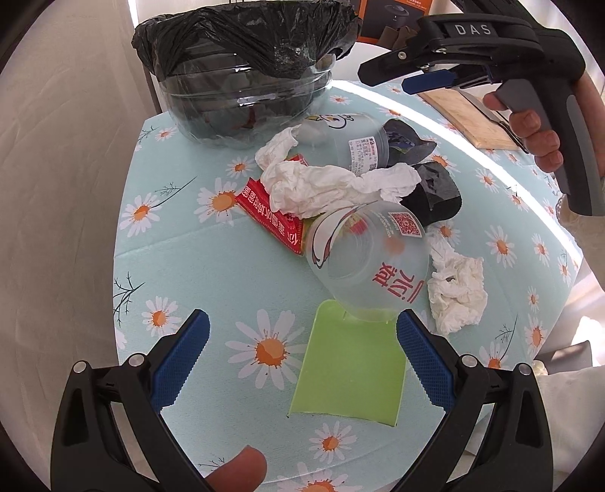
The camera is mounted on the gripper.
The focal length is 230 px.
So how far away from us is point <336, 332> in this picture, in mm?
172 mm
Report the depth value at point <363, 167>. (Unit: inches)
7.6 in
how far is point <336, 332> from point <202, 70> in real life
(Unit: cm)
26.5 cm
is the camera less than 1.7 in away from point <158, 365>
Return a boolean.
false
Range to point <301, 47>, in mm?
160 mm
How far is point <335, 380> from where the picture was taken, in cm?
15.5 cm
